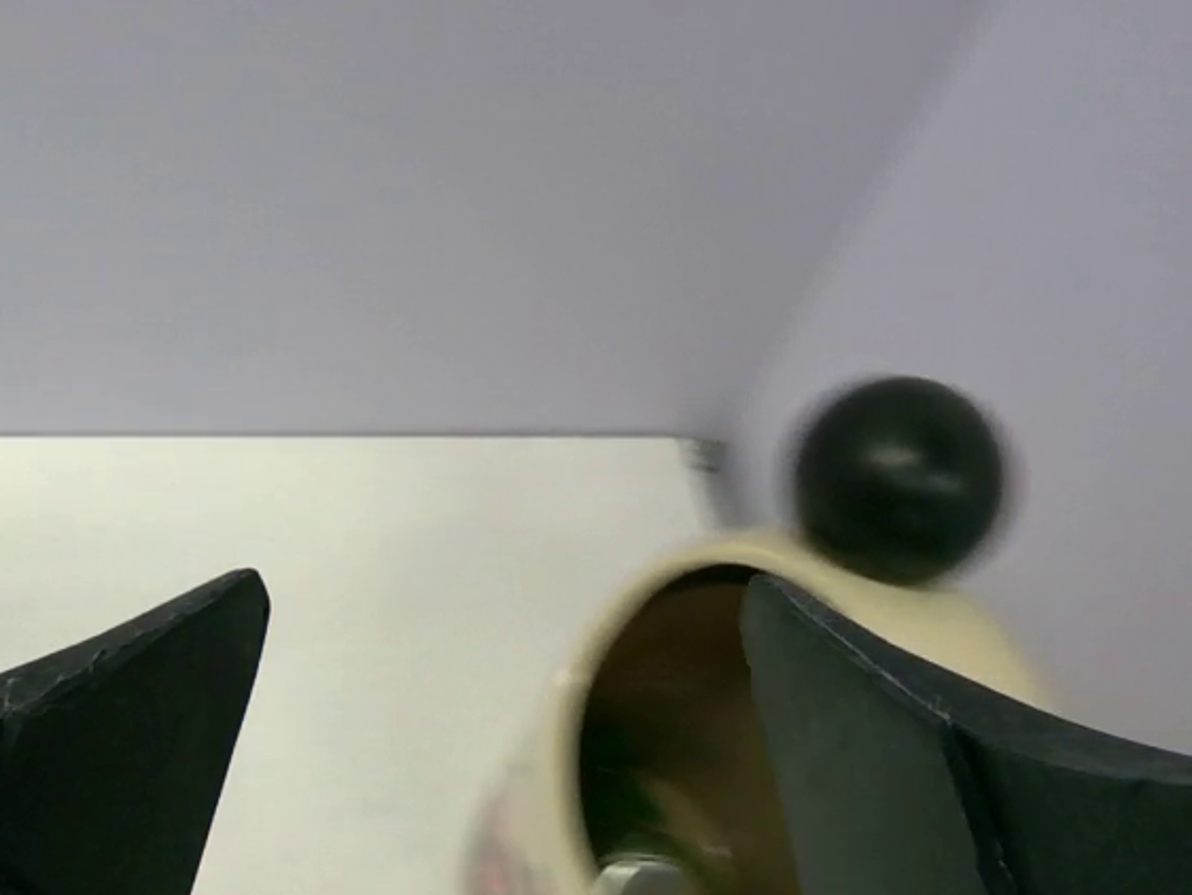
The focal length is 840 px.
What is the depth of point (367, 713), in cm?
55.5
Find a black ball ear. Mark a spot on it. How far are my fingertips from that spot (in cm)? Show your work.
Where the fingertips would meet: at (499, 593), depth: about 14.9 cm
Black ball ear: at (898, 480), depth: about 26.3 cm
Forward = object depth - fingertip depth = 26.3 - 14.9 = 11.4 cm
Right of the fingertips: about 12.2 cm
Down from the fingertips: about -2.1 cm
Straight-line distance = sqrt(forward^2 + right^2 + down^2) = sqrt(11.4^2 + 12.2^2 + (-2.1)^2) = 16.8 cm
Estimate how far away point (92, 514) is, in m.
0.596
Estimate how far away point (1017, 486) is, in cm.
46.6
